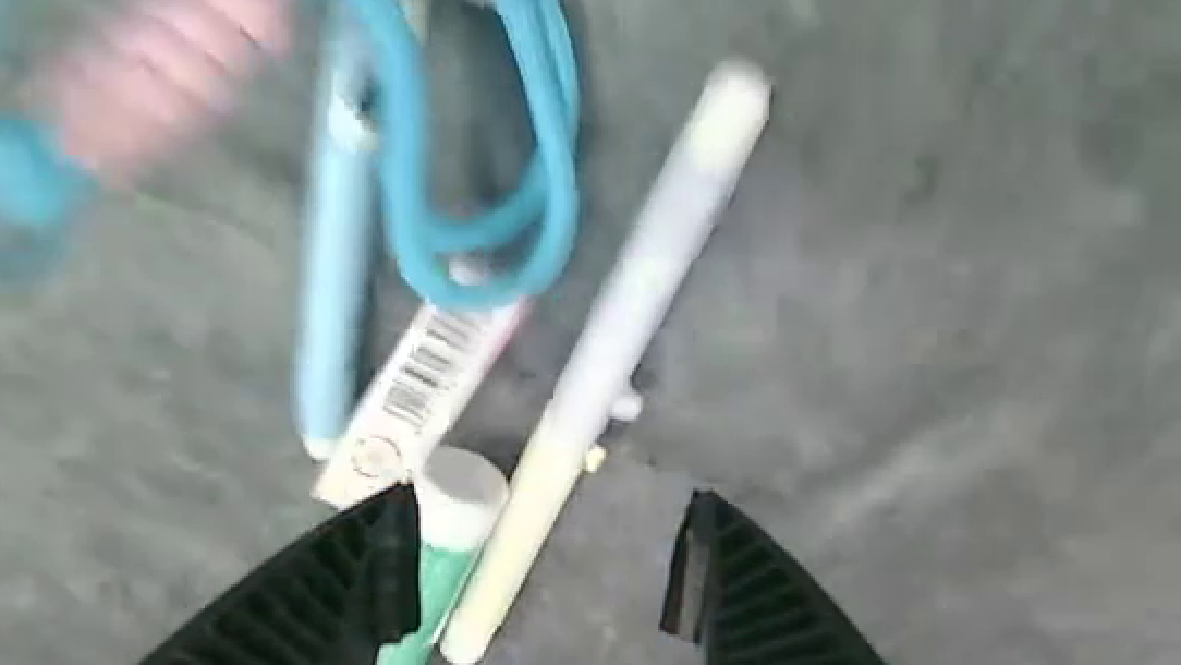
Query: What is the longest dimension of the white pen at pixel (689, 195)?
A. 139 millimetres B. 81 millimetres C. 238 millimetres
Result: A
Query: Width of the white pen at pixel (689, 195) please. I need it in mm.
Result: 12 millimetres.
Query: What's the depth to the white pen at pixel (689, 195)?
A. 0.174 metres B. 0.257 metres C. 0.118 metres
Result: A
